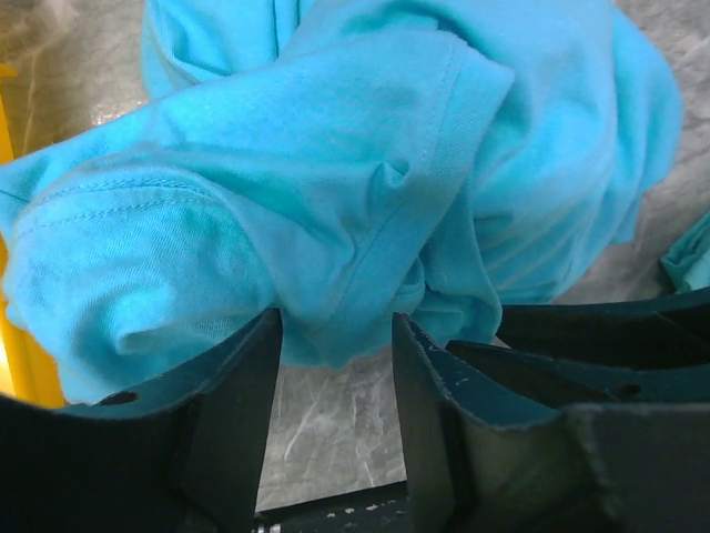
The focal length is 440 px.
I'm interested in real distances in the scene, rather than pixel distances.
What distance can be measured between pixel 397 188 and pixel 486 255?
0.256ft

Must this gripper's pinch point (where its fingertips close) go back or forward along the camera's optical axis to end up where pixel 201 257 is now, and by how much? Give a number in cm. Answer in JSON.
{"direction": "back", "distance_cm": 2.3}

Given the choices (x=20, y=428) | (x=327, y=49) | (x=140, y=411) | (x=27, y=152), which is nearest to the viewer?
(x=20, y=428)

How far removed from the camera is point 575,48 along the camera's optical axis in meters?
0.153

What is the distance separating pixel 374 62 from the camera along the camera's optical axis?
129 mm

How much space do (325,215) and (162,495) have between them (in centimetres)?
9.3

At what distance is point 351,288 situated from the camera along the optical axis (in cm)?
14.7

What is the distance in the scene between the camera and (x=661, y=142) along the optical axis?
21.4 cm

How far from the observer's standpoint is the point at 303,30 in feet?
0.461

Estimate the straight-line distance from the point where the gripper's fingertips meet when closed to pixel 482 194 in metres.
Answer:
0.076

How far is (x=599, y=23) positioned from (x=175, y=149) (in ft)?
0.550

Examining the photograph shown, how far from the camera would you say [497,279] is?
8.38 inches

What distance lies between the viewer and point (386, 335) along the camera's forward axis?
17.2cm

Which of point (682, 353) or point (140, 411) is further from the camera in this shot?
point (682, 353)

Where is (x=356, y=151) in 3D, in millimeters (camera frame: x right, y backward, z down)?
(1, -137, -37)

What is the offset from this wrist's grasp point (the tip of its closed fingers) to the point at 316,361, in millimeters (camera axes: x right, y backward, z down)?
(-8, -14, 17)

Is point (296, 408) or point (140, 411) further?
point (296, 408)

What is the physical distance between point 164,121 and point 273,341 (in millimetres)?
81

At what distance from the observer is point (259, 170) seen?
0.133m

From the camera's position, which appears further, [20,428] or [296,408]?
[296,408]

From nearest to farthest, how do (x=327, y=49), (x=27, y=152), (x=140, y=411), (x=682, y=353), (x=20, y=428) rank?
(x=20, y=428) → (x=140, y=411) → (x=327, y=49) → (x=682, y=353) → (x=27, y=152)

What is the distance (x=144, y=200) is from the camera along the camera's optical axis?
0.121m

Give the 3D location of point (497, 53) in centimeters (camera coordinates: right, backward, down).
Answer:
(4.8, -14.2, -7.1)

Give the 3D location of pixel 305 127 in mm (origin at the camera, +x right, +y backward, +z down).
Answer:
(-15, -136, -45)

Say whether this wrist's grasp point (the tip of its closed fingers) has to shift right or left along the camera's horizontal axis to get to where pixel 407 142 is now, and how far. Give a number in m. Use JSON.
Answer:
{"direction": "right", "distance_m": 0.023}

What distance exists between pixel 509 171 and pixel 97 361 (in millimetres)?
153

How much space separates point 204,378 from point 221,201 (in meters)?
0.057
